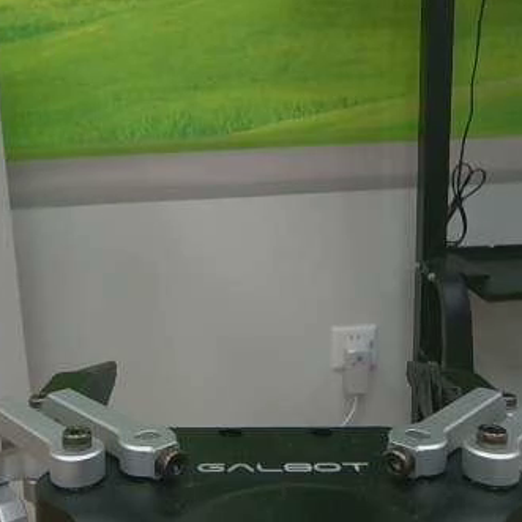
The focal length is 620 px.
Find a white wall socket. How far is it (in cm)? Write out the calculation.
Position in the image: (346, 336)
Edge pixels: (331, 347), (376, 347)
Size in the image = 376 - 331 = 45 px
Actual size ≈ 8.3 cm
Distance from the camera = focal length · actual size / size in the image = 620 · 8.3 / 45 = 114.4 cm
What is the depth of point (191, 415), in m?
1.190
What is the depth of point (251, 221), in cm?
112.1
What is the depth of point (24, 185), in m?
1.085
